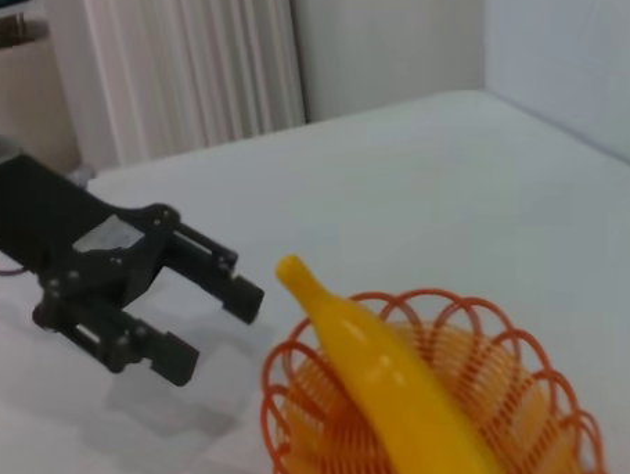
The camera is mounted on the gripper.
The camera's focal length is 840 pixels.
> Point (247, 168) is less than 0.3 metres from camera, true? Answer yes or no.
no
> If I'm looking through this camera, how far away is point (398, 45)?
That's 1.337 metres.
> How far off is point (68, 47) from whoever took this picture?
Its depth is about 1.808 metres.
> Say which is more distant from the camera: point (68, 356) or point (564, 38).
Probably point (564, 38).
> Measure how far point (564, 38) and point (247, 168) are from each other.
I get 0.277 metres.
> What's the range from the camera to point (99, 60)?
That's 1.699 metres.
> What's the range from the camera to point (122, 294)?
Looks like 0.389 metres.
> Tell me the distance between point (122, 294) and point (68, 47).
About 1.546 metres apart.
